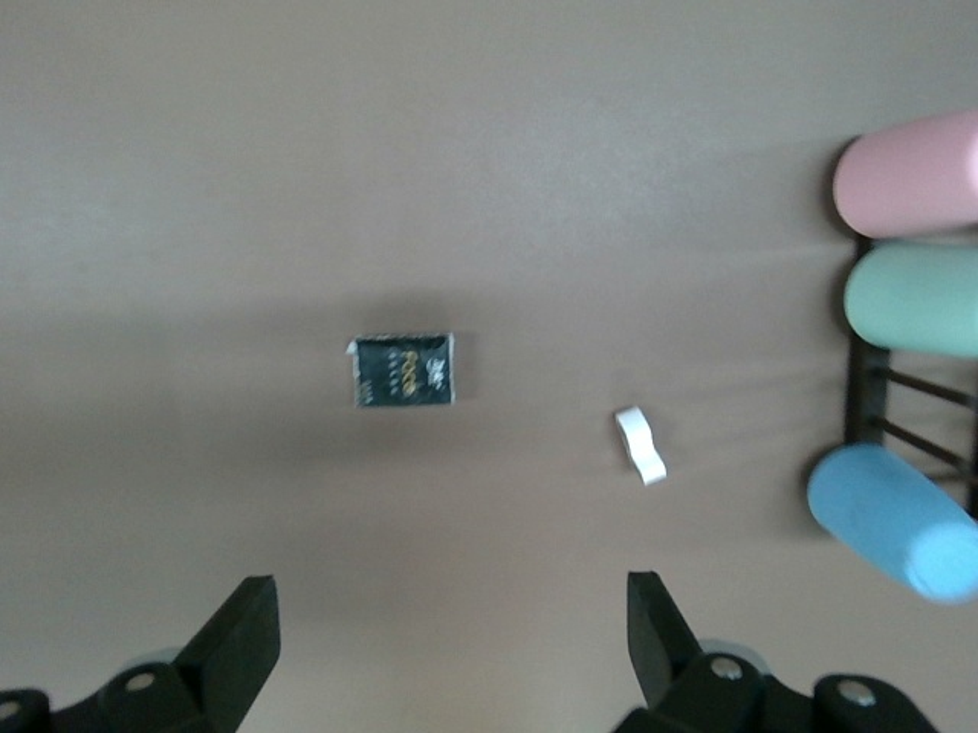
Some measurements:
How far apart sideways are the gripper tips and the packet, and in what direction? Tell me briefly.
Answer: 5.4cm to the left to line up with the packet.
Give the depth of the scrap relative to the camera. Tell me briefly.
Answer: Somewhere near 45.6cm.
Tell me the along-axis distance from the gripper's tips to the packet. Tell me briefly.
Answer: 28.2cm more.
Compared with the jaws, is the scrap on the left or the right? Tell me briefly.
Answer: Going by the photo, right.
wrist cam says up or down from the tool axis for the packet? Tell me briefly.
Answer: Up in the wrist-cam view.
